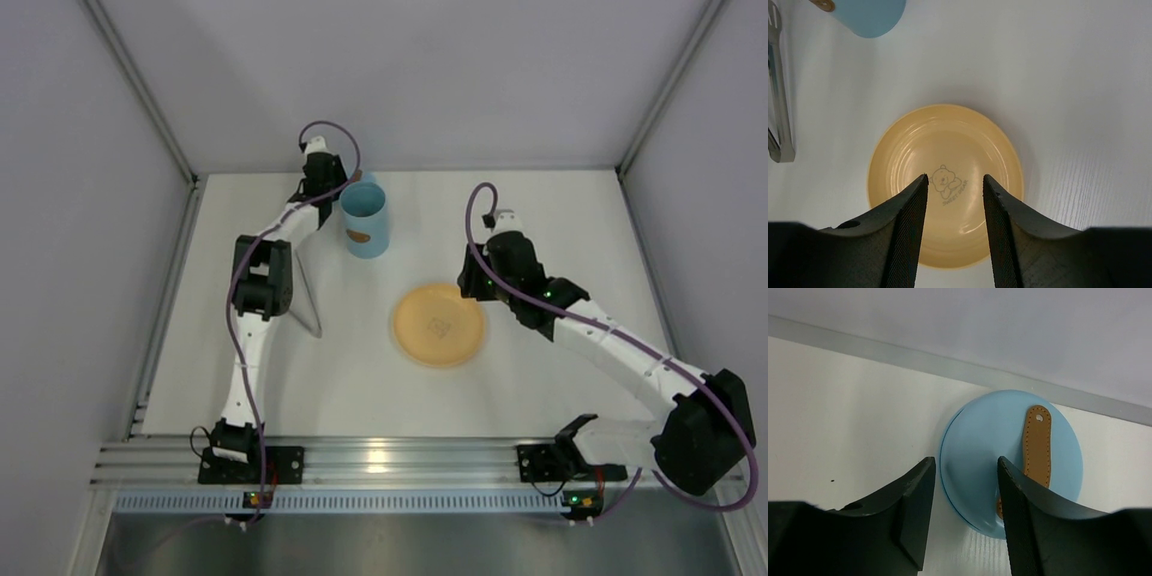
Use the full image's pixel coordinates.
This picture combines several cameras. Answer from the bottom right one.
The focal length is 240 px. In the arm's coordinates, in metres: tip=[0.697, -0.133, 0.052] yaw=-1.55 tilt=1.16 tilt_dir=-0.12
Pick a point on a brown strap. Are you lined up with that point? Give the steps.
Brown strap: pixel (1037, 445)
Where the gripper would land if lowered vertically: (961, 464)
Gap right in the picture ≈ 0.053 m
Gap up in the picture ≈ 0.014 m
Picture right, in the arm's axes = (cos(yaw), sin(yaw)) = (cos(-1.55), sin(-1.55)) = (0.021, -1.000)
Picture up, in the arm's axes = (-sin(yaw), cos(yaw)) = (1.000, 0.021)
Move = gap right × picture right + gap up × picture up = 0.053 × (0.021, -1.000) + 0.014 × (1.000, 0.021) = (0.015, -0.053) m
New position = tip + move = (0.697, -0.133) + (0.015, -0.053) = (0.712, -0.186) m
Length of the move = √(0.015² + (-0.053)²) = 0.055 m
Lined up (within 0.02 m)? 0.055 ≥ 0.02, so no
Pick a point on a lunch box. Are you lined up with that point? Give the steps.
Lunch box: pixel (981, 444)
Where the gripper would land if lowered vertically: (961, 464)
Gap right in the picture ≈ 0.013 m
Gap up in the picture ≈ 0.014 m
Picture right, in the arm's axes = (cos(yaw), sin(yaw)) = (cos(-1.55), sin(-1.55)) = (0.021, -1.000)
Picture up, in the arm's axes = (-sin(yaw), cos(yaw)) = (1.000, 0.021)
Move = gap right × picture right + gap up × picture up = 0.013 × (0.021, -1.000) + 0.014 × (1.000, 0.021) = (0.014, -0.013) m
New position = tip + move = (0.697, -0.133) + (0.014, -0.013) = (0.711, -0.146) m
Length of the move = √(0.014² + (-0.013)²) = 0.019 m
Lined up (within 0.02 m)? 0.019 < 0.02, so yes
